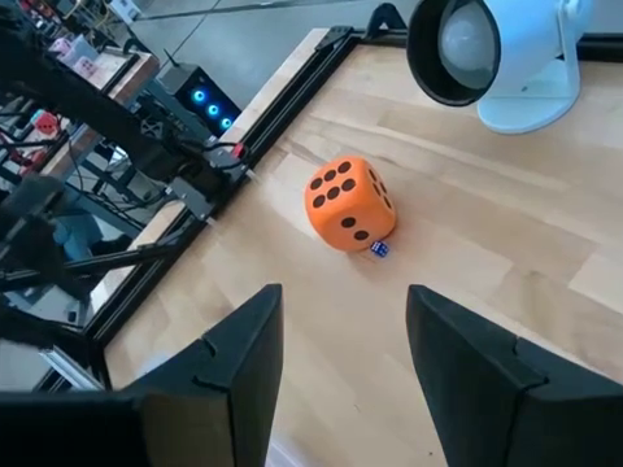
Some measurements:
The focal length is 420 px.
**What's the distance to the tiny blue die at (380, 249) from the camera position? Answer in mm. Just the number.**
480

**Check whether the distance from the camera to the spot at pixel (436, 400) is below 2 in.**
no

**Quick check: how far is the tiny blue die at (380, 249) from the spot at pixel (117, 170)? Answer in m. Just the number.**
3.17

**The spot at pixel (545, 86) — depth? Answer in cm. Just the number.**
45

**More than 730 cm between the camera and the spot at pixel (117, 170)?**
no

